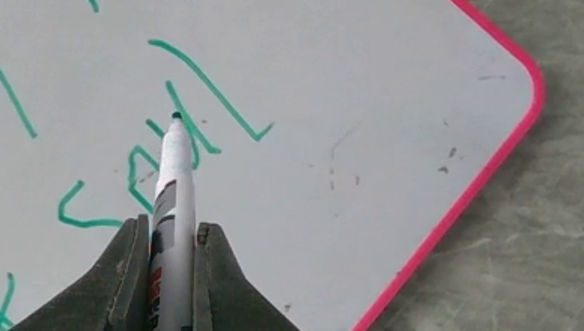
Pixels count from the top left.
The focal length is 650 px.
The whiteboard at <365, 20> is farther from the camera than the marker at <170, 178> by 19 centimeters.
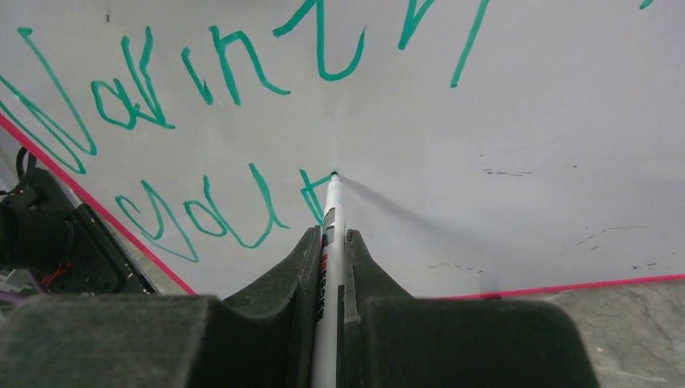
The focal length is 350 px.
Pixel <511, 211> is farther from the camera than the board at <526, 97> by 5 centimeters.
